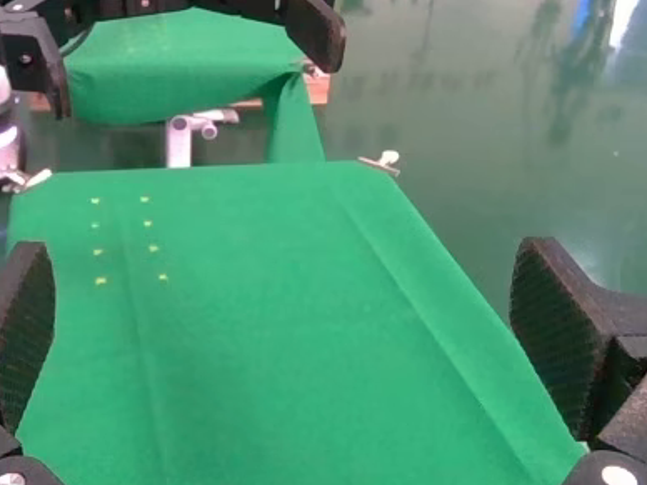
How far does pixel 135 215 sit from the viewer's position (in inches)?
36.58

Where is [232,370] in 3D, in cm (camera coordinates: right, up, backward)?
(-9.2, -12.8, -72.5)

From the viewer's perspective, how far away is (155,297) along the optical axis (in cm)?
80.6

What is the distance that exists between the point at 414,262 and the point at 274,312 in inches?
7.71

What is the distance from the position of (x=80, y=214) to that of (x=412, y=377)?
476 millimetres

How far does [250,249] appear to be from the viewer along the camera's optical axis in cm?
89.1

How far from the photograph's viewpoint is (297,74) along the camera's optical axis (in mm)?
1436

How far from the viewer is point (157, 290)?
814 mm

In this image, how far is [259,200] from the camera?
984 mm

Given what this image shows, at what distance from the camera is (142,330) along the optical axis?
76.2cm

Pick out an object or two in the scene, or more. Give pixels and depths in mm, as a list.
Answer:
- green cloth (260,312): 800 mm

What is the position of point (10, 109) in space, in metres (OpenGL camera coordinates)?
(-0.820, 0.349, -1.813)

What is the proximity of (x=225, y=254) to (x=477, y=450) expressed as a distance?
1.214 feet

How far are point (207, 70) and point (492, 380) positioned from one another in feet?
2.769

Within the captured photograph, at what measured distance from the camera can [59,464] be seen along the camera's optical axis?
24.35 inches
